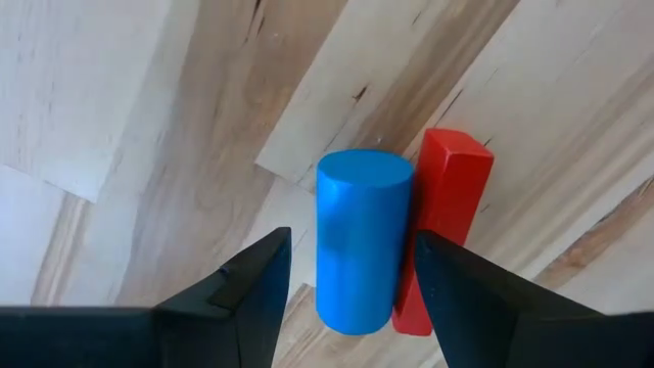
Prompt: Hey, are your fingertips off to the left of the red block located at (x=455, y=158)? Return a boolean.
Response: true

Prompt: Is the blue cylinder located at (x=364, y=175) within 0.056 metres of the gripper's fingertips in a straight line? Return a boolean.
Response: true

